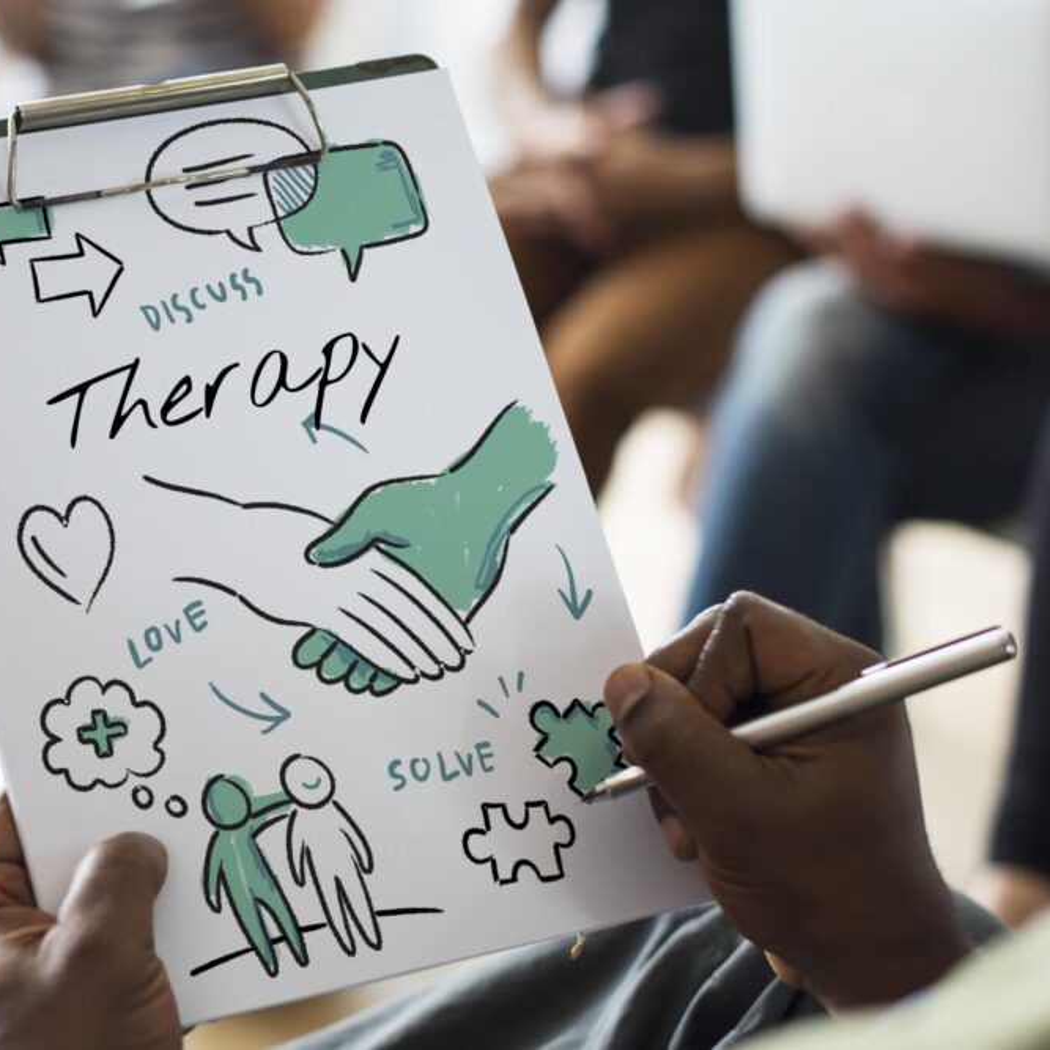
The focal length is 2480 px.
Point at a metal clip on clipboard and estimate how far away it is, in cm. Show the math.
Pixel: (155, 104)
Edge pixels: (7, 148), (314, 101)
Size in the image = √((314 - 7)² + (148 - 101)²) = 311 px
Actual size ≈ 10.4 cm
Distance from the camera = focal length · actual size / size in the image = 2480 · 10.4 / 311 = 82.9 cm
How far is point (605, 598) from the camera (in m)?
0.806
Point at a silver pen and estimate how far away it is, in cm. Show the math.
Pixel: (854, 699)
Edge pixels: (583, 798), (1011, 638)
Size in the image = √((1011 - 583)² + (798 - 638)²) = 457 px
Actual size ≈ 13.6 cm
Distance from the camera = focal length · actual size / size in the image = 2480 · 13.6 / 457 = 73.8 cm
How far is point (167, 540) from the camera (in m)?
0.794
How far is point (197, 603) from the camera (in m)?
0.791
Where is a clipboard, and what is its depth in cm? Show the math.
Pixel: (263, 517)
Edge pixels: (77, 96), (457, 953)
Size in the image = √((457 - 77)² + (953 - 96)²) = 937 px
Actual size ≈ 30.2 cm
Distance from the camera = focal length · actual size / size in the image = 2480 · 30.2 / 937 = 79.9 cm
